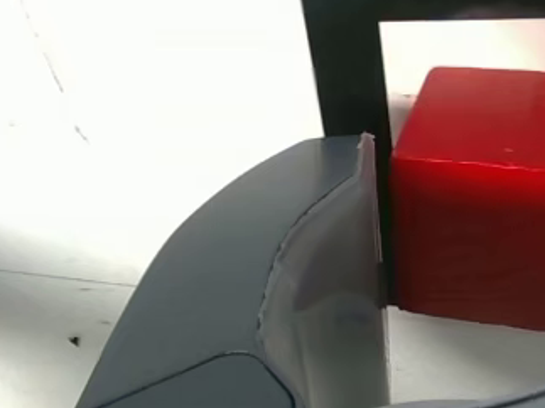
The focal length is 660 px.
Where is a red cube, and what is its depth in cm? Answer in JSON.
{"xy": [503, 155], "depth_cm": 11.7}
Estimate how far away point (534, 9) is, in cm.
13.9
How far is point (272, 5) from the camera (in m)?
0.154
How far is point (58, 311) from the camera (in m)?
0.250
